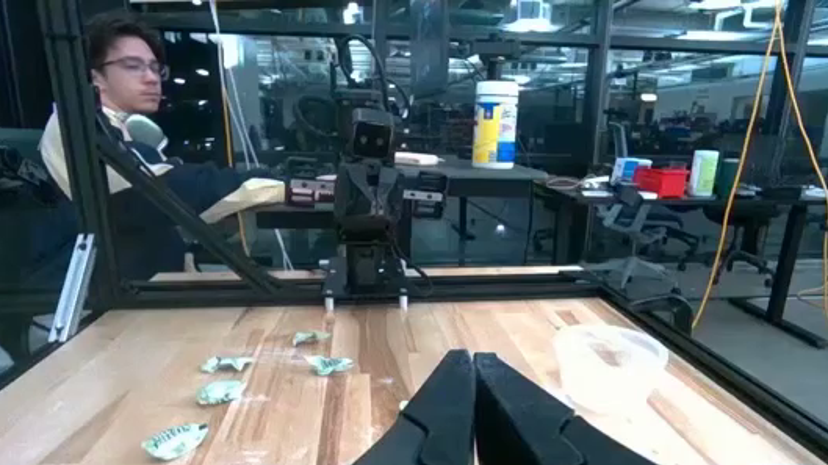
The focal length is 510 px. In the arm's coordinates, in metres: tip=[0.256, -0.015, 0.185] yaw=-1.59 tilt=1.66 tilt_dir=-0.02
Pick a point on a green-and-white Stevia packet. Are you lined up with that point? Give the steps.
Green-and-white Stevia packet: at (176, 440)
Spot straight below the gripper: below the image
Error right in the image ≈ -0.220 m
Error up in the image ≈ 0.272 m
Image right, in the arm's axes = (cos(yaw), sin(yaw)) = (cos(-1.59), sin(-1.59)) = (-0.019, -1.000)
Image up, in the arm's axes = (-sin(yaw), cos(yaw)) = (1.000, -0.019)
Move = error right × image right + error up × image up = -0.220 × (-0.019, -1.000) + 0.272 × (1.000, -0.019) = (0.276, 0.215) m
New position = tip + move = (0.256, -0.015) + (0.276, 0.215) = (0.532, 0.200) m
Length of the move = √(0.276² + 0.215²) = 0.350 m
Lined up (within 0.02 m)? 0.350 ≥ 0.02, so no
